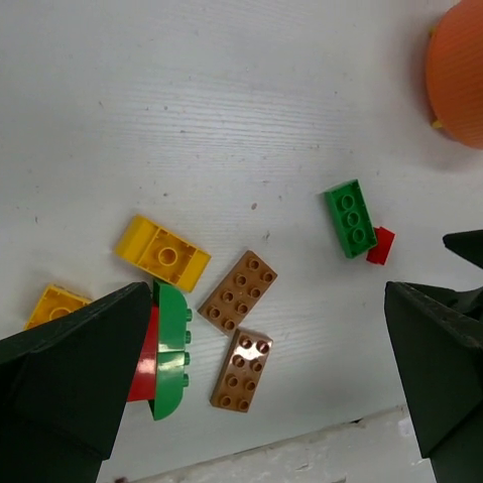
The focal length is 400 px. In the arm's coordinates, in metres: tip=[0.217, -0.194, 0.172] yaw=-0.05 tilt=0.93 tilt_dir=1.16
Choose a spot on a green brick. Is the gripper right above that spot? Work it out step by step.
Green brick: pixel (345, 201)
Going straight down, the gripper lands at: (184, 264)
Error right in the picture ≈ 0.146 m
Error up in the picture ≈ 0.049 m
Picture right, in the arm's axes = (cos(yaw), sin(yaw)) = (cos(-0.05), sin(-0.05)) = (0.999, -0.050)
Picture up, in the arm's axes = (-sin(yaw), cos(yaw)) = (0.050, 0.999)
Move = error right * picture right + error up * picture up = 0.146 * (0.999, -0.050) + 0.049 * (0.050, 0.999) = (0.148, 0.042) m
New position = tip + move = (0.217, -0.194) + (0.148, 0.042) = (0.365, -0.152) m
Length of the move = sqrt(0.148^2 + 0.042^2) = 0.154 m
Lined up (within 0.02 m)? 0.154 >= 0.02, so no
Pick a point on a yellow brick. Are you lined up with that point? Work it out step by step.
Yellow brick: pixel (148, 246)
Going straight down, the gripper lands at: (184, 264)
Error right in the picture ≈ -0.025 m
Error up in the picture ≈ 0.014 m
Picture right, in the arm's axes = (cos(yaw), sin(yaw)) = (cos(-0.05), sin(-0.05)) = (0.999, -0.050)
Picture up, in the arm's axes = (-sin(yaw), cos(yaw)) = (0.050, 0.999)
Move = error right * picture right + error up * picture up = -0.025 * (0.999, -0.050) + 0.014 * (0.050, 0.999) = (-0.024, 0.015) m
New position = tip + move = (0.217, -0.194) + (-0.024, 0.015) = (0.193, -0.179) m
Length of the move = sqrt((-0.024)^2 + 0.015^2) = 0.028 m
Lined up (within 0.02 m)? 0.028 >= 0.02, so no
